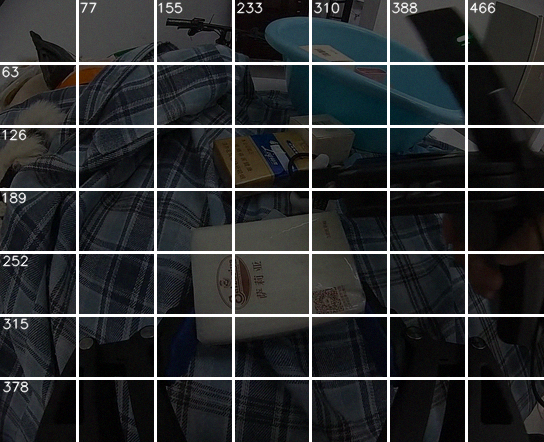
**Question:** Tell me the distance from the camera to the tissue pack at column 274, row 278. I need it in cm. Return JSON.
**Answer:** {"answer_cm": 10.1}

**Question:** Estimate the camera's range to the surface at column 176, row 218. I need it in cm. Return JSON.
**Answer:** {"answer_cm": 14.7}

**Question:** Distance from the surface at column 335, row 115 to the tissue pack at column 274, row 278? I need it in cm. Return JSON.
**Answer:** {"answer_cm": 21.6}

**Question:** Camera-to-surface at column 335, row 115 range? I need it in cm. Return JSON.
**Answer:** {"answer_cm": 24.4}

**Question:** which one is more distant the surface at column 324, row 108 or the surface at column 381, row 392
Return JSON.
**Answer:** {"answer": "surface at column 324, row 108"}

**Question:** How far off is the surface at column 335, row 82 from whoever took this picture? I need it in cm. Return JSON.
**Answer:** {"answer_cm": 18.1}

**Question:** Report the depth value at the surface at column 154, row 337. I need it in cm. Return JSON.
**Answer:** {"answer_cm": 7.1}

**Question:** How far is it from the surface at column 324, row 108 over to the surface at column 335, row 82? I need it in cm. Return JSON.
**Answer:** {"answer_cm": 6.4}

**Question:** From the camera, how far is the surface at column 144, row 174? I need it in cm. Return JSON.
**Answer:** {"answer_cm": 17.0}

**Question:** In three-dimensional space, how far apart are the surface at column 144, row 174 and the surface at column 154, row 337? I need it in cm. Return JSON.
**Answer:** {"answer_cm": 14.1}

